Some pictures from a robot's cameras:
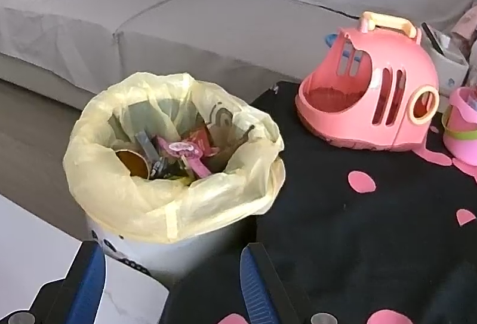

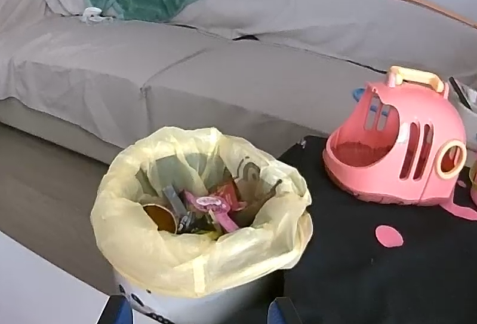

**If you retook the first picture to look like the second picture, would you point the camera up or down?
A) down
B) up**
B) up

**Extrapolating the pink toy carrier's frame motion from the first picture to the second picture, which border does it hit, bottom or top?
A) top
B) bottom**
B) bottom

